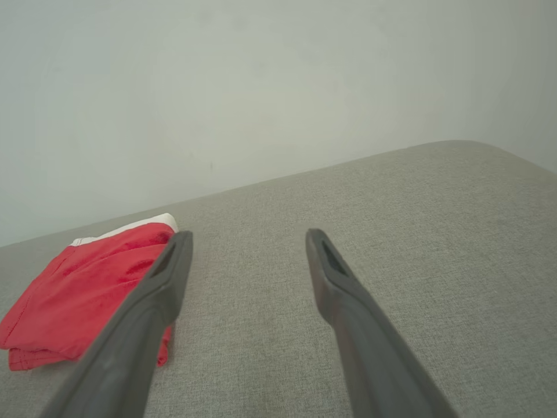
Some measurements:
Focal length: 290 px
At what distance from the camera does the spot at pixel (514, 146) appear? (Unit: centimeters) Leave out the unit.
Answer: 63.9
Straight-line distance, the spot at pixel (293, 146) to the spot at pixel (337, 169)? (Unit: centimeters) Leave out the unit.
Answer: 18.0
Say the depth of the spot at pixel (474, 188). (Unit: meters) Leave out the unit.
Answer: 0.335
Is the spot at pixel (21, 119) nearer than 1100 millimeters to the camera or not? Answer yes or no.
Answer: Yes.
